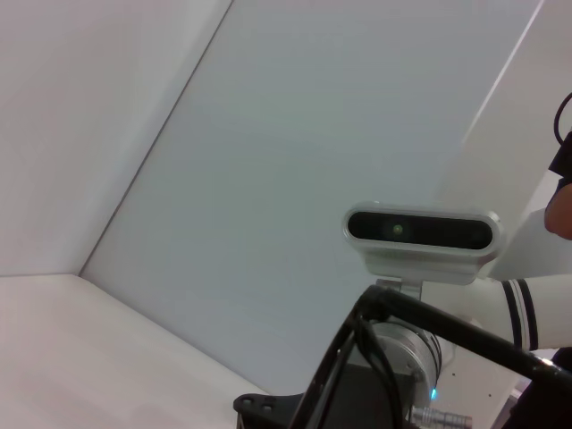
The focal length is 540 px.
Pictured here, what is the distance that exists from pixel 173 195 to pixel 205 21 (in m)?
0.24

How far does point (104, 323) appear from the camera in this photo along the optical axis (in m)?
0.66

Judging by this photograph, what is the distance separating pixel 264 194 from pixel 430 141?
234mm

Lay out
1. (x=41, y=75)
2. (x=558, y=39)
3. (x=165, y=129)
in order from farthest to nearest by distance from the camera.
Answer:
1. (x=558, y=39)
2. (x=165, y=129)
3. (x=41, y=75)

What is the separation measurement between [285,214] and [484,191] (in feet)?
3.45

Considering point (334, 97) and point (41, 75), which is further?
point (334, 97)

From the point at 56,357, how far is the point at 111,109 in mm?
288

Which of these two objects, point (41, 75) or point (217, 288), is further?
point (217, 288)

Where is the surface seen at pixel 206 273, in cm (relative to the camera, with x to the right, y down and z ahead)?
(-10.5, 8.0, 76.4)

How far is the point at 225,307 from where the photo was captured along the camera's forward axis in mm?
759

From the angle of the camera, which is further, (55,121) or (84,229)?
(84,229)

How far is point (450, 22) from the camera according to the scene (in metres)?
0.73

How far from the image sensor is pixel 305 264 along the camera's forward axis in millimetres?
745

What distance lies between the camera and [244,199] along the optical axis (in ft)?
2.49

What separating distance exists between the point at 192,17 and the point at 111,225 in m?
0.31

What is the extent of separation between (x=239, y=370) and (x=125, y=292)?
7.68 inches

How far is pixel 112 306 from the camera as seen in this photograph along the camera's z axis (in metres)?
0.74

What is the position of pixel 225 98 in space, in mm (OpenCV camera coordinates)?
(-77, -167, 768)

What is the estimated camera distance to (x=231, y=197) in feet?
2.50

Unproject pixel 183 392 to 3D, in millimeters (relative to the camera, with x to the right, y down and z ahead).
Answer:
(-107, 194, 604)

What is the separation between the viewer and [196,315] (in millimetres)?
764

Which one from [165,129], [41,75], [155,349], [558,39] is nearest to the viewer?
[41,75]

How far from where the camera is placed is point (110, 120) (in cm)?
65.4
